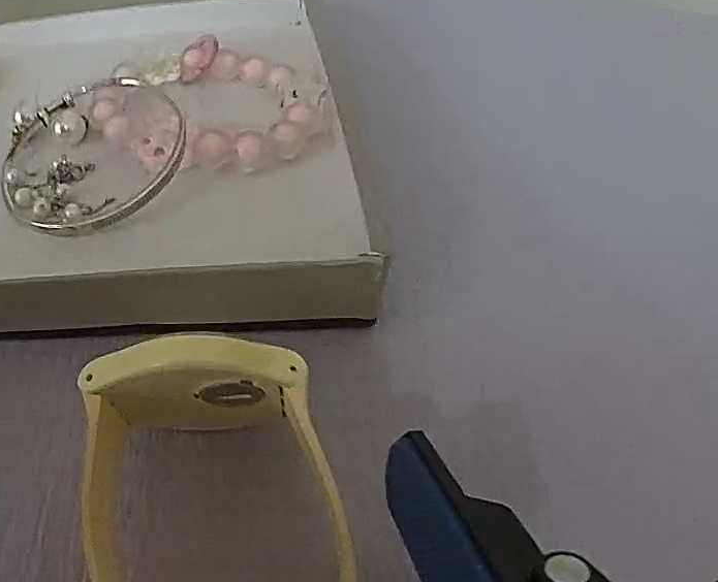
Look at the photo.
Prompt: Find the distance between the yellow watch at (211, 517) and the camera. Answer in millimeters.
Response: Estimated at 136 mm.

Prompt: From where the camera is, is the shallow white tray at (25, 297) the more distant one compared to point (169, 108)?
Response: No

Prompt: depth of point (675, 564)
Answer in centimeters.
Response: It's 13.9 cm away.

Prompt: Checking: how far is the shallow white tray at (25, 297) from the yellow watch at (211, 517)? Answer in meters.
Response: Estimated: 0.072 m.

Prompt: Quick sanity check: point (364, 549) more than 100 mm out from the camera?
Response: Yes

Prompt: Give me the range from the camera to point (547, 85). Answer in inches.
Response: Somewhere near 10.7 in.

